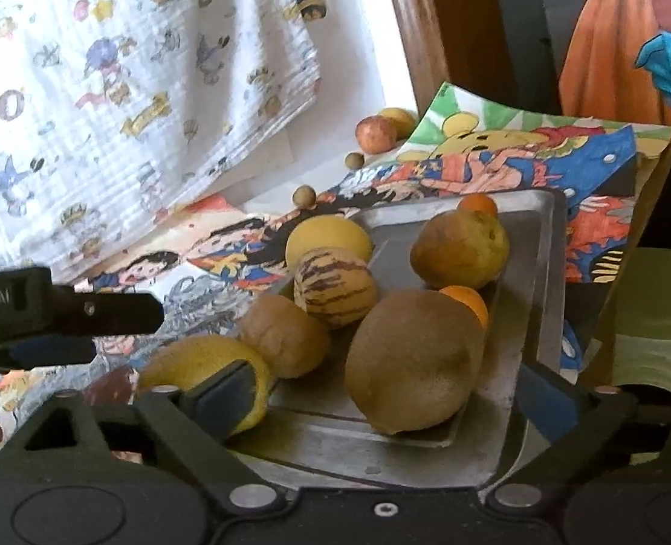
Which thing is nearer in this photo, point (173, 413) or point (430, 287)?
point (173, 413)

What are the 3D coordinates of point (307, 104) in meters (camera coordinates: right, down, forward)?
(-0.045, -0.249, 0.643)

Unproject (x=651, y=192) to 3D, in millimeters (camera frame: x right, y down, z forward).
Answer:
(296, -75, 346)

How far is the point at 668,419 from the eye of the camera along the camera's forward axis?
65mm

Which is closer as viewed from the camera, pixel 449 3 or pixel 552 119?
pixel 552 119

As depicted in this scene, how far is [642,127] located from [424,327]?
519mm

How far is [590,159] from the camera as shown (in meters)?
0.338

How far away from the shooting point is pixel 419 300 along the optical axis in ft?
0.623

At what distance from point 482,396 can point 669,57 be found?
719 millimetres

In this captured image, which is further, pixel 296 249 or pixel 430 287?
pixel 296 249

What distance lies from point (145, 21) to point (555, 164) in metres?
0.483

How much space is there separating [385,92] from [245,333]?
2.106 ft

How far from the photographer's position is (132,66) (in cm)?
45.6

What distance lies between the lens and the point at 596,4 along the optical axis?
0.581 metres

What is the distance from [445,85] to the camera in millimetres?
661

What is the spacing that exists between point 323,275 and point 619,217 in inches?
8.67

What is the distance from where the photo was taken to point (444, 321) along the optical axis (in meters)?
0.181

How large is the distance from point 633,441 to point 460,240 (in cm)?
18.9

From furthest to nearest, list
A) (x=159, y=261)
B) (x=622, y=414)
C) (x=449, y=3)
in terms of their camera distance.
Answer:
(x=449, y=3), (x=159, y=261), (x=622, y=414)

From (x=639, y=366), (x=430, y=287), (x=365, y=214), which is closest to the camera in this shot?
(x=430, y=287)

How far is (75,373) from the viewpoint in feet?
1.021

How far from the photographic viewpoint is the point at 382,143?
0.668 metres

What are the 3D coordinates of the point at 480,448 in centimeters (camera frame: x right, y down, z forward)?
(5.8, 7.3, 17.0)
